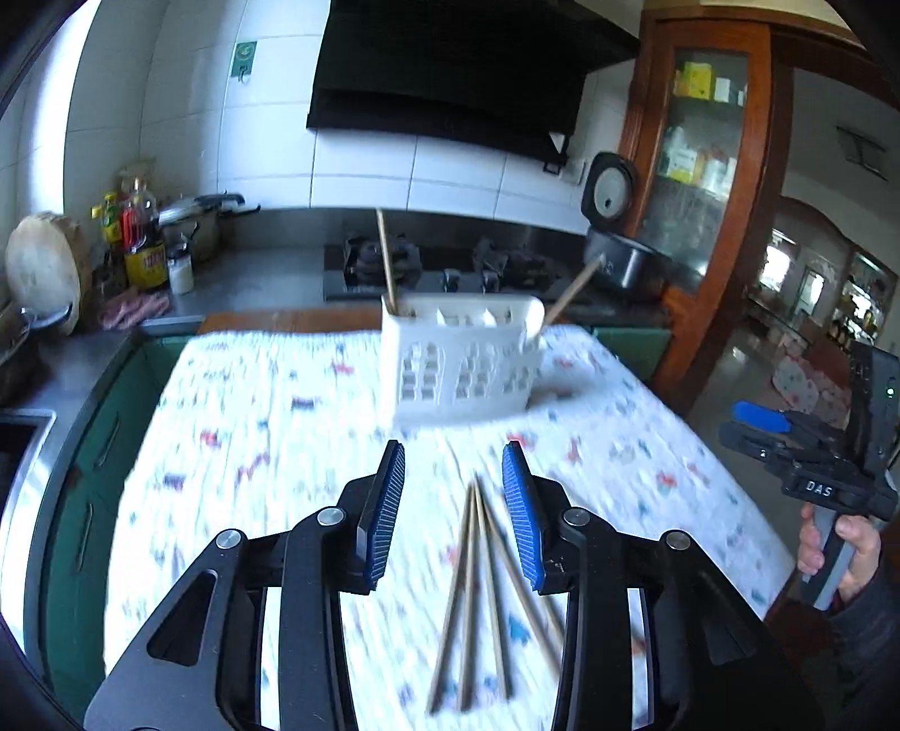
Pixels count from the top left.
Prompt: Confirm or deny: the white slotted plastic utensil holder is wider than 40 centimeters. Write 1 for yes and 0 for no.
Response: 0

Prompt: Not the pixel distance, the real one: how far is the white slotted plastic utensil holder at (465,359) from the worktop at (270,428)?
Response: 24.3 centimeters

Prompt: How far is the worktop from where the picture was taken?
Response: 36.3 centimeters

